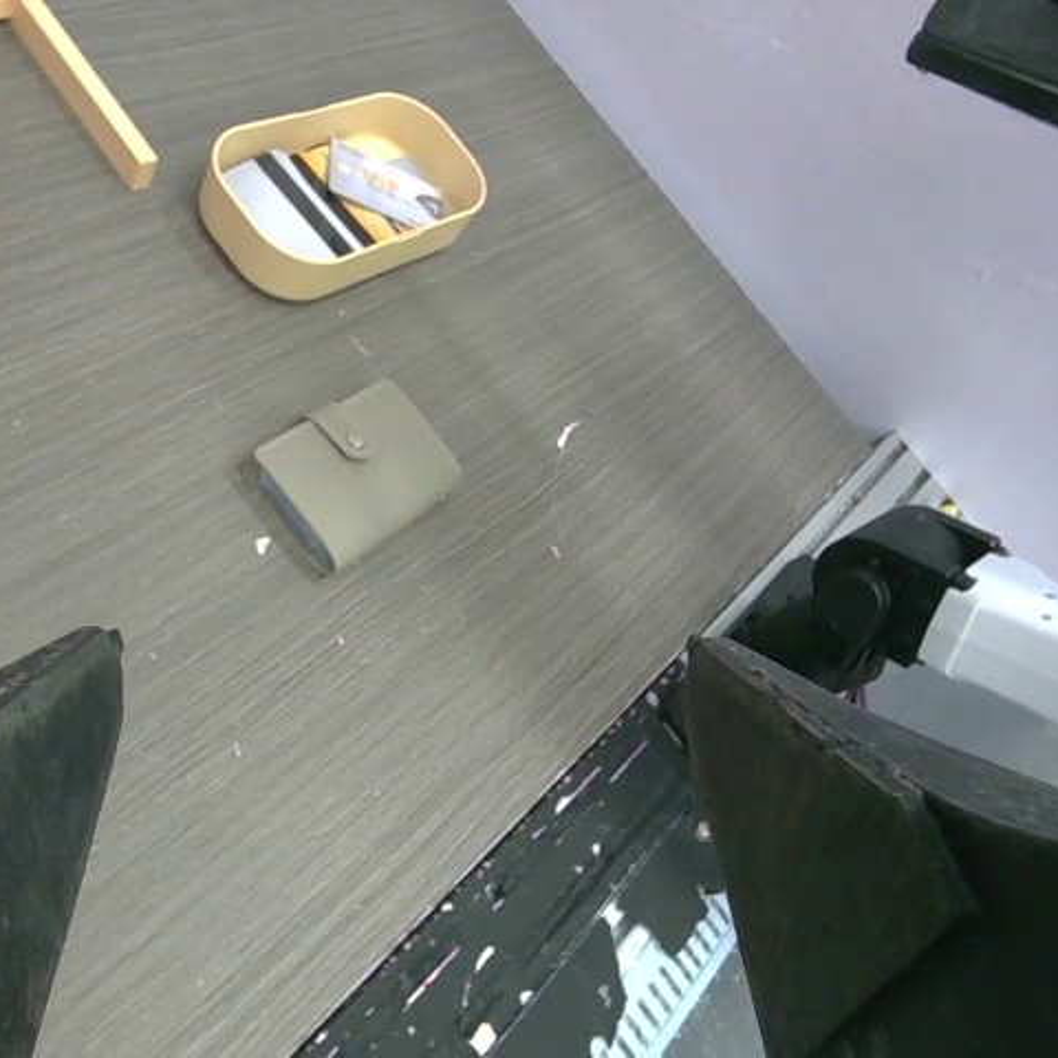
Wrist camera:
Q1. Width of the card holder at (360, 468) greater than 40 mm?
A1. yes

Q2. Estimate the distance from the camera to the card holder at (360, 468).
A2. 504 mm

